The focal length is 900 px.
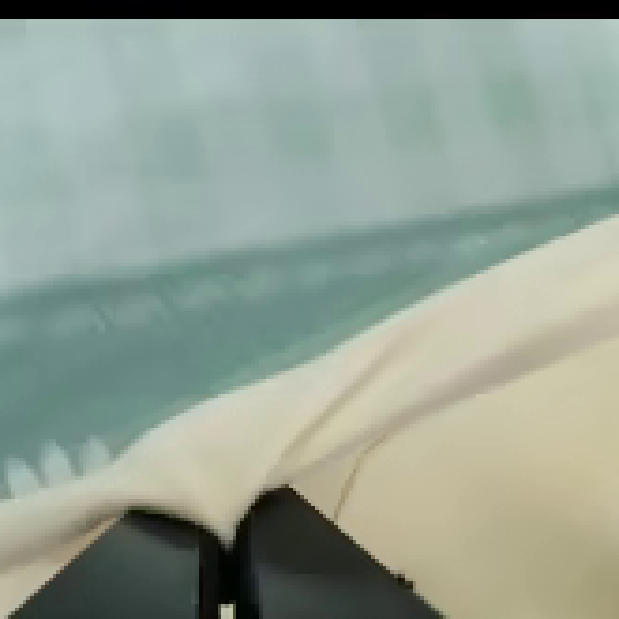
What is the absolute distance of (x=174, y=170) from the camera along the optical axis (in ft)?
1.529

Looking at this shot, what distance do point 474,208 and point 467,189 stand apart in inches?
0.47

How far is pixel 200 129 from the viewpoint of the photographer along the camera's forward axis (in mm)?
478

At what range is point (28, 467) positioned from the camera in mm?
398

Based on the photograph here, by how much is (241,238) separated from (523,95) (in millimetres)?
216

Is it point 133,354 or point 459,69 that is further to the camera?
point 459,69

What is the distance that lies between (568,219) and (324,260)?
169 millimetres

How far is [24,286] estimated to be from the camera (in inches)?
16.51

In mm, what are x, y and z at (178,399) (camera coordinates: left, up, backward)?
(64, -44, -436)

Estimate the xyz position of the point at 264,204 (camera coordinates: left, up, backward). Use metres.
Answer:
(0.024, 0.056, -0.482)

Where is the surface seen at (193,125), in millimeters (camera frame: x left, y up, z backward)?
(61, 97, -477)

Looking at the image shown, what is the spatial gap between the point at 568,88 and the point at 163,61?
0.265 metres

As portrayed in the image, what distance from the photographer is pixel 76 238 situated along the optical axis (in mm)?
436

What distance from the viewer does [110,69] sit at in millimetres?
465

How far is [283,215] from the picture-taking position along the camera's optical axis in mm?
485

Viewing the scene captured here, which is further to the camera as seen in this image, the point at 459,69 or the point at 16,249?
the point at 459,69

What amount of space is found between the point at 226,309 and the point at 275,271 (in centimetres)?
3.5

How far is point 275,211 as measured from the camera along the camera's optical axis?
1.588ft

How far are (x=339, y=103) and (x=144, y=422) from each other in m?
0.215

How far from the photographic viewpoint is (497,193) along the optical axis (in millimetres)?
547
